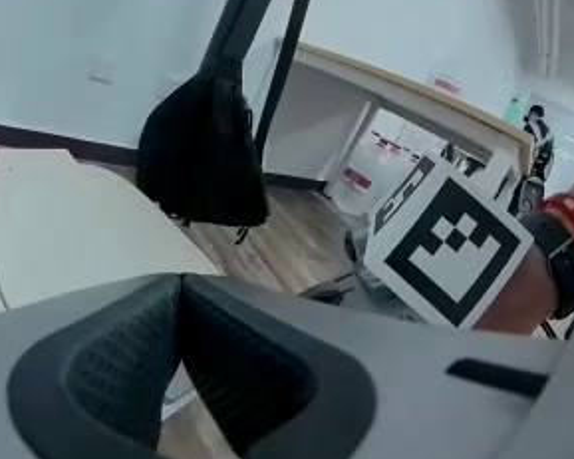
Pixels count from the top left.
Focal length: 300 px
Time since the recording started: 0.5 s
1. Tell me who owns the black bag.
I can't tell from the photo who owns it.
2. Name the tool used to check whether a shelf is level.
A spirit level.
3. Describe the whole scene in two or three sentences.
A tilted indoor view shows dark, textured gripper fingers in the foreground and a white surface on the left. A black bag hangs near a pale wall above a wood-look floor, and on the right a person's wrist with a dark strap is next to a white cube printed with black square markers. A white desk-like piece of furniture with a wood-coloured edge stands behind.
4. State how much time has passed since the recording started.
0.5 s have passed since the recording started.
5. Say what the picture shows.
It shows a room seen from behind a gripper, with a hanging black bag, white furniture and a marker-covered cube beside someone's wrist.
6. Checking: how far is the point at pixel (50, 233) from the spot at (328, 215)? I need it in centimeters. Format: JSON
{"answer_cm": 185.8}
